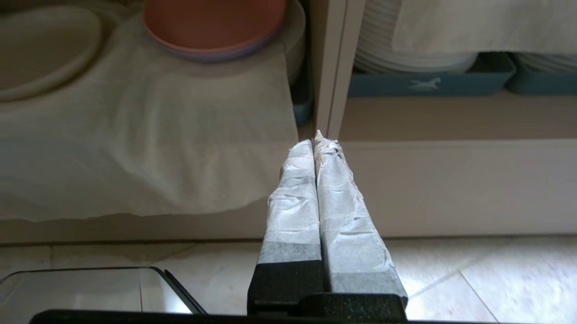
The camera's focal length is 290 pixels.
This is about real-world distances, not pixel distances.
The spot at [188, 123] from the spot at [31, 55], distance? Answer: Best guess: 22.2 cm.
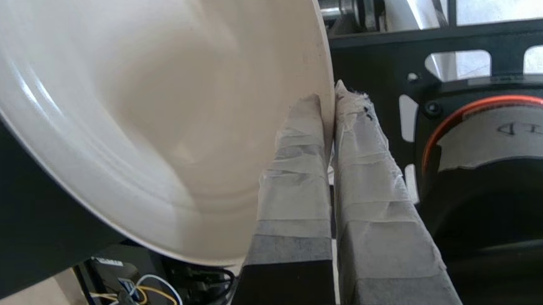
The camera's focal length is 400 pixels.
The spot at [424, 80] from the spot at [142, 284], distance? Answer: Best guess: 34.0 cm.
